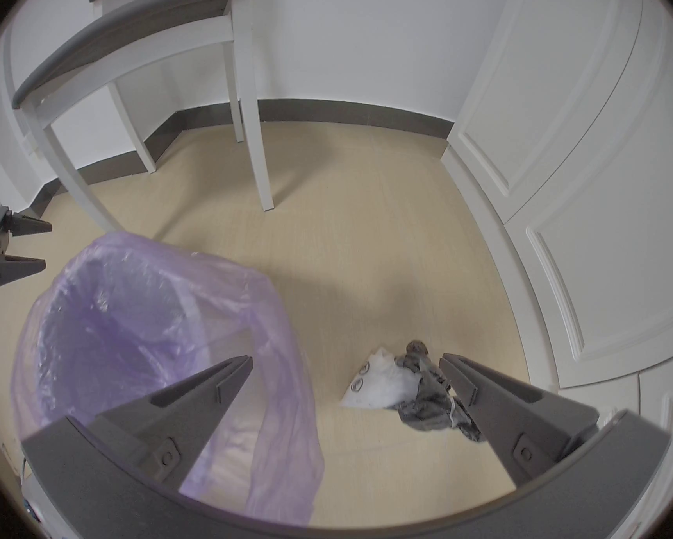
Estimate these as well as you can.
> The spot at (494, 95) and the spot at (275, 137): which of them is farther from the lens?
The spot at (275, 137).
> how far away is the spot at (207, 135) from the camera in this shot
Use cm.
60.2 cm.
> Am I right that the spot at (420, 382) is closer to the camera than the spot at (284, 177), or not? (yes/no)
Yes.
